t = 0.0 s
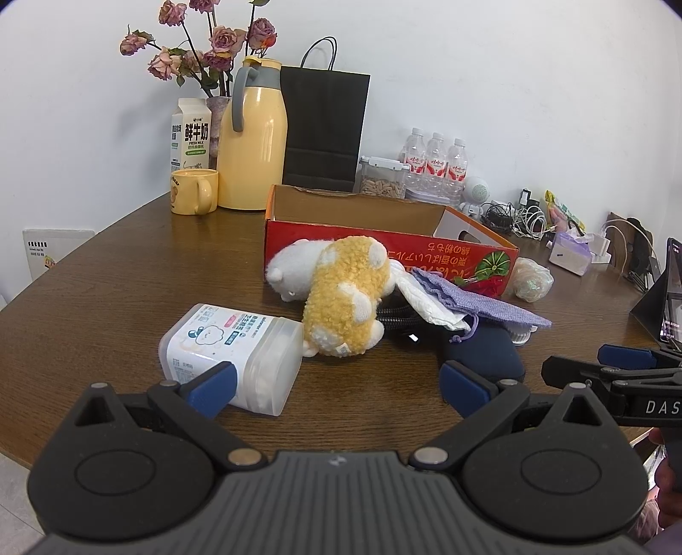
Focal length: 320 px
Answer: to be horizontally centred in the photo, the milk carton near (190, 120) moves right.
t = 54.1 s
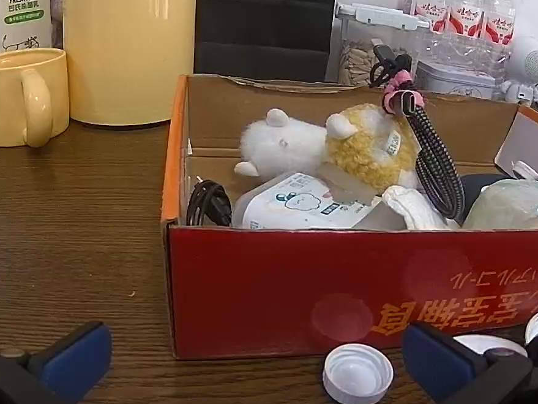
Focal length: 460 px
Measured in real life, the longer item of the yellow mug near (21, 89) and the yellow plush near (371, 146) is the yellow mug.
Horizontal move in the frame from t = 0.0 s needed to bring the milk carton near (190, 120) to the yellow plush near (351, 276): right.
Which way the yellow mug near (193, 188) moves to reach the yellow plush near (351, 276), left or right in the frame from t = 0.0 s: right.
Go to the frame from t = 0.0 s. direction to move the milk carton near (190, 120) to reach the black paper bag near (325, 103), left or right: right
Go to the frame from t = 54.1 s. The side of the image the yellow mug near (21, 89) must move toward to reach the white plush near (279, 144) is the right.
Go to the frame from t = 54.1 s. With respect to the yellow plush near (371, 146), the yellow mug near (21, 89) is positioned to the left in the frame.
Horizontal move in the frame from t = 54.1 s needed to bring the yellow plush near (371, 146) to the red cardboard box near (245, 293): left.
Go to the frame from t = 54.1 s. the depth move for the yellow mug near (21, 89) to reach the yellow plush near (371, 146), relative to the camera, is closer
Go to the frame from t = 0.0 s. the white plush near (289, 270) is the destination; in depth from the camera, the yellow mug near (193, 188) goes closer
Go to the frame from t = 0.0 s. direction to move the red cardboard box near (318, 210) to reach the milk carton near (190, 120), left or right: left
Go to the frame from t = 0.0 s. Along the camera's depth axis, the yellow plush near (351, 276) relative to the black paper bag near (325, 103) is closer.
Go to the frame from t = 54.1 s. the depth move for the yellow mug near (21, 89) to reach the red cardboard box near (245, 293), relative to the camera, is closer
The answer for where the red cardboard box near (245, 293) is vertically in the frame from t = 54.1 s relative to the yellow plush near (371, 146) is down.
